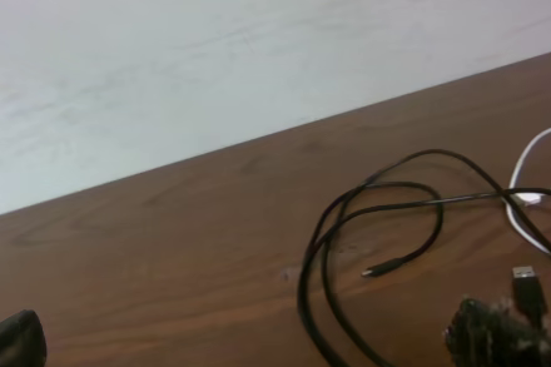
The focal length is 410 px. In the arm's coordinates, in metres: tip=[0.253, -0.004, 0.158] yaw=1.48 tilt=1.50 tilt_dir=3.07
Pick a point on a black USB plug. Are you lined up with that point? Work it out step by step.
Black USB plug: pixel (529, 292)
Where the gripper would land if lowered straight down: below the picture
Offset right in the picture ≈ 0.154 m
Offset up in the picture ≈ 0.137 m
Picture right, in the arm's axes = (cos(yaw), sin(yaw)) = (cos(1.48), sin(1.48)) = (0.091, 0.996)
Picture up, in the arm's axes = (-sin(yaw), cos(yaw)) = (-0.996, 0.091)
Move = offset right × picture right + offset up × picture up = 0.154 × (0.091, 0.996) + 0.137 × (-0.996, 0.091) = (-0.122, 0.166) m
Target = tip + move = (0.253, -0.004) + (-0.122, 0.166) = (0.131, 0.162) m
Length of the move = √((-0.122)² + 0.166²) = 0.206 m
Lined up (within 0.02 m)? 0.206 ≥ 0.02, so no
